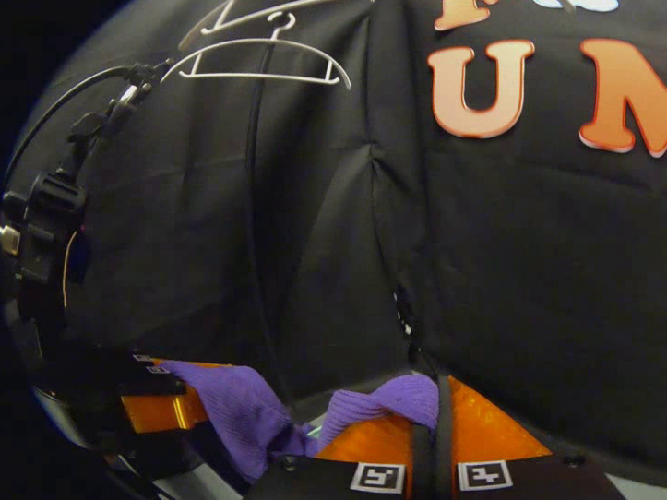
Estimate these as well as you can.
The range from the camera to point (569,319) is 507 mm.
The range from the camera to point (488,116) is 616 mm.
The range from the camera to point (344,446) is 86 mm.
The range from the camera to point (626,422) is 341 mm.
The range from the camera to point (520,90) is 518 mm.
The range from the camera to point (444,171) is 782 mm.
